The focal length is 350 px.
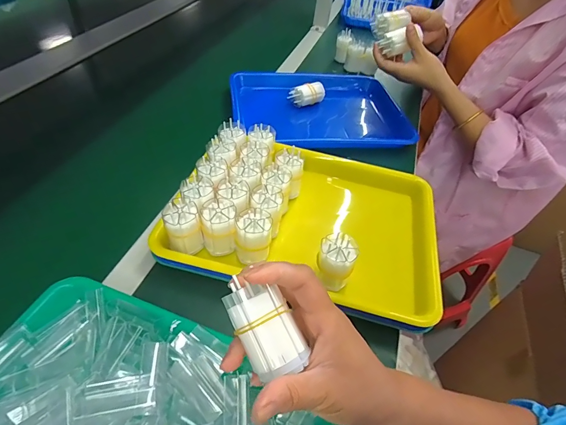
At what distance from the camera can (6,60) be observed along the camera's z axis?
4.715 ft

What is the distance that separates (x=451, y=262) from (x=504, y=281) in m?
0.698

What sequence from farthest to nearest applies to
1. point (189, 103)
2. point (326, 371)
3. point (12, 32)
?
point (12, 32)
point (189, 103)
point (326, 371)

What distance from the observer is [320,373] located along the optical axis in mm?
217

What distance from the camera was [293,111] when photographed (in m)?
0.709

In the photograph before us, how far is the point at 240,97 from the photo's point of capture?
704mm

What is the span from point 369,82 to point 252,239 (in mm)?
541

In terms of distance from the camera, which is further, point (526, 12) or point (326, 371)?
point (526, 12)

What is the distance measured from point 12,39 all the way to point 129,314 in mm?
1677

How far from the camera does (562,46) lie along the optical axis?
51.1 cm

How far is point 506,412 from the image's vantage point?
302 mm

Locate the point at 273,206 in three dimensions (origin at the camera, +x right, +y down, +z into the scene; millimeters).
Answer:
(-11, -7, 408)

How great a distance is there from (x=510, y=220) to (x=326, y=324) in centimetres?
70.9

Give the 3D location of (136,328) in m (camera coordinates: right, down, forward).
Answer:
(-0.145, 0.115, 0.344)

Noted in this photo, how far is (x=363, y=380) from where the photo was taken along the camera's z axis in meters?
0.226

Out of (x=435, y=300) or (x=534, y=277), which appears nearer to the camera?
(x=435, y=300)

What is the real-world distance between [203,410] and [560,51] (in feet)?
2.173

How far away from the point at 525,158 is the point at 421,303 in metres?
0.362

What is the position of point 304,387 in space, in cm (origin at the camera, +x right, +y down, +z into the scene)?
(1.3, 10.5, 20.8)

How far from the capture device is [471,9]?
2.112ft

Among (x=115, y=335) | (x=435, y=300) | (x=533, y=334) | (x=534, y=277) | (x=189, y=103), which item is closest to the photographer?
(x=115, y=335)

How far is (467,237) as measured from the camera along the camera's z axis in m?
0.789

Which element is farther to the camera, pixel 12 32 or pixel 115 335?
pixel 12 32
